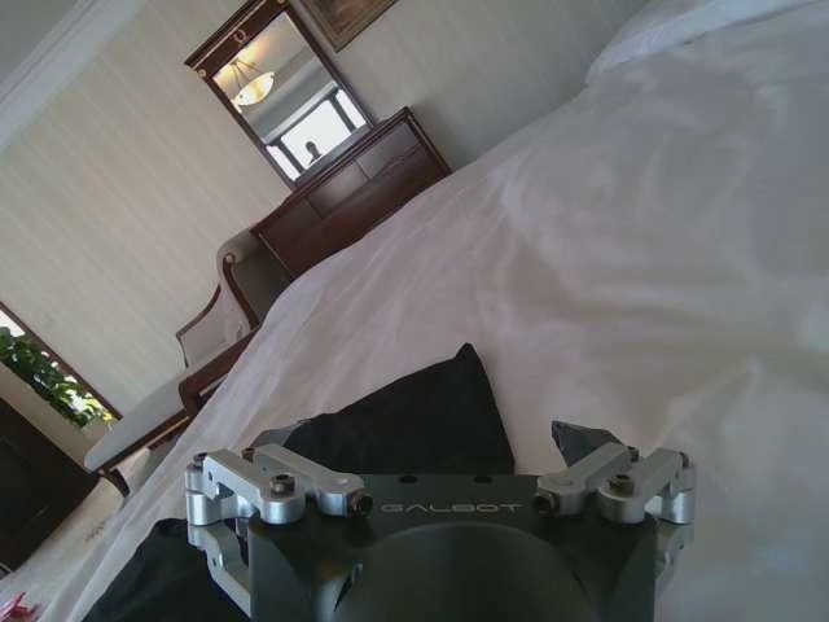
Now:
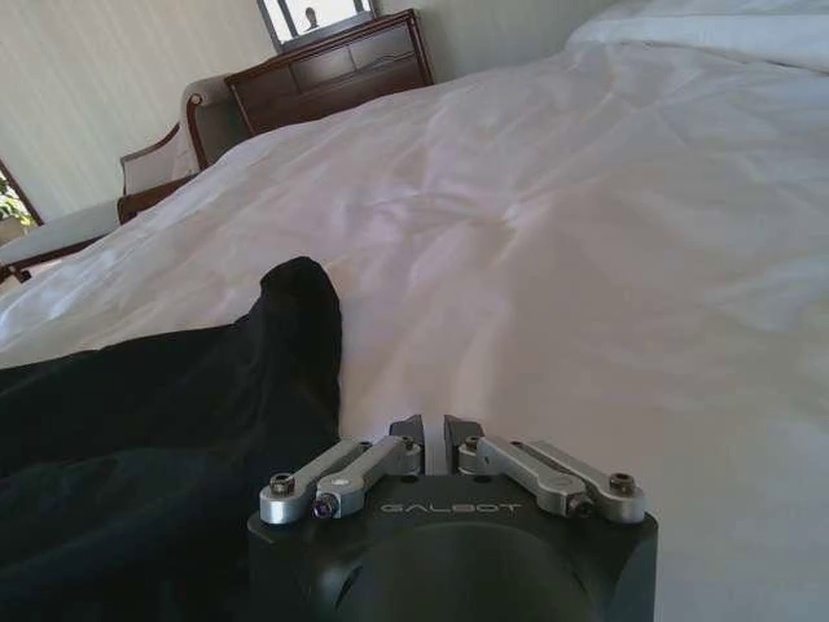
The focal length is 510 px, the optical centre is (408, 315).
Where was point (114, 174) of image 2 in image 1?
[174, 350]
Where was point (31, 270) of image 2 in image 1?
[120, 467]
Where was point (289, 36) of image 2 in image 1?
[297, 173]
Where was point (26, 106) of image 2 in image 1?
[86, 315]
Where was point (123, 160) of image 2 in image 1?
[179, 334]
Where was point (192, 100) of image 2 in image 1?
[226, 260]
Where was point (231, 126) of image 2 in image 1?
[268, 272]
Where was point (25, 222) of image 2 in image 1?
[107, 417]
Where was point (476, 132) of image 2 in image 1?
[594, 200]
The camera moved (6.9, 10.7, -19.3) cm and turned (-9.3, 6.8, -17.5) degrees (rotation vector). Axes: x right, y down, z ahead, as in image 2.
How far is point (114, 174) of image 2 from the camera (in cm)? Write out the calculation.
Match in image 1: (174, 350)
Lens distortion: small
With the camera's turn undone = (174, 350) rotated by (9.3, -6.8, 17.5) degrees = (106, 180)
Parallax in x = 106 - 114 = -8 px, too small to triangulate
Estimated depth ≈ 376.3 cm
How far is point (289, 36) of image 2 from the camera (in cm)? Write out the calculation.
Match in image 1: (297, 173)
Lens distortion: small
With the camera's turn undone = (297, 173) rotated by (9.3, -6.8, 17.5) degrees = (289, 34)
Parallax in y = 34 - 36 = -2 px, too small to triangulate
Estimated depth ≈ 318.1 cm
